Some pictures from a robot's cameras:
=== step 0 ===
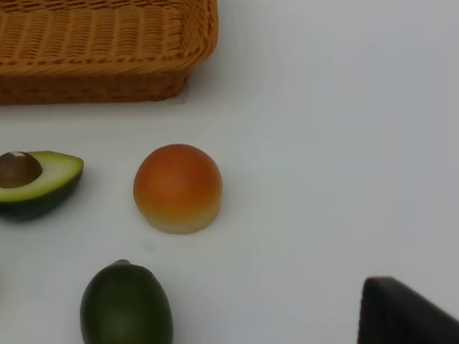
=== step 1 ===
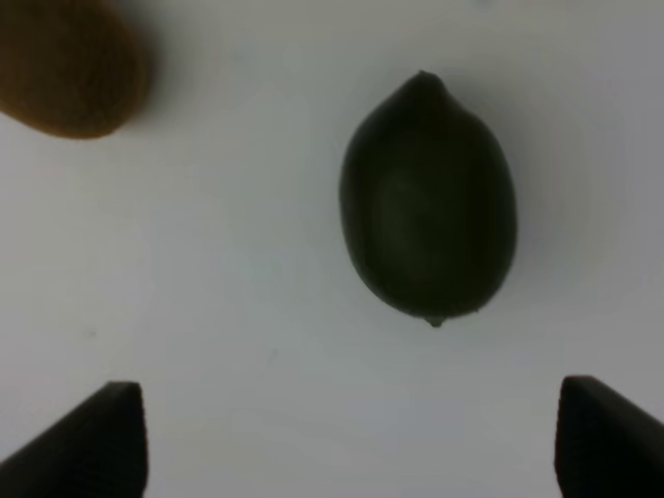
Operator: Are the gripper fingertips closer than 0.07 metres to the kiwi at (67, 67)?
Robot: No
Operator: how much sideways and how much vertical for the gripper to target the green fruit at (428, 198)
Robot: Right: 0.030 metres and up: 0.012 metres
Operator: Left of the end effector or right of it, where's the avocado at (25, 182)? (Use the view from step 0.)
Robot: Left
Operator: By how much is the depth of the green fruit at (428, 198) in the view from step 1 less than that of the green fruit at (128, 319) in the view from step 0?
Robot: 0.153 metres
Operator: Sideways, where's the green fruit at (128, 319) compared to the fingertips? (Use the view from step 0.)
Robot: Left: 0.007 metres
